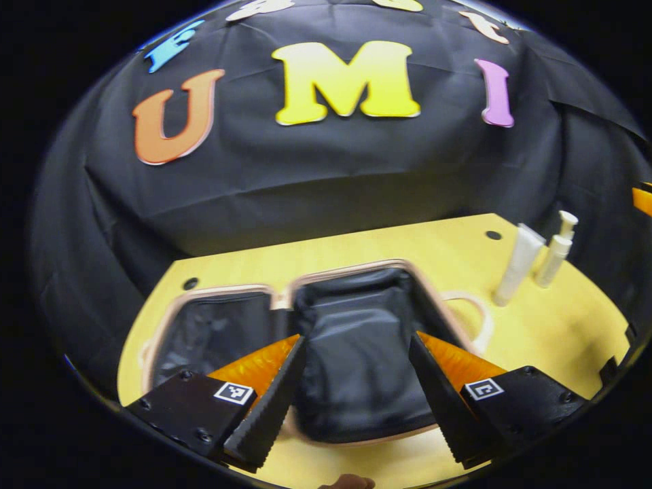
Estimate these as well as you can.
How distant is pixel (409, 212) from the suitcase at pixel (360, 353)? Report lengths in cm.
roughly 44.2 cm
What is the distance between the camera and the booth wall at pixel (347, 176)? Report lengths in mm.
Roughly 484 mm.
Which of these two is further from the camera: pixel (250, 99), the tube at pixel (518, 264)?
Pixel (250, 99) is further.
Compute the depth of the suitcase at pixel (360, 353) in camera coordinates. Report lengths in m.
0.255 m from the camera.
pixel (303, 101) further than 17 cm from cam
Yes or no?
yes
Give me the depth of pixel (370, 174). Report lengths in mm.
About 484 mm.
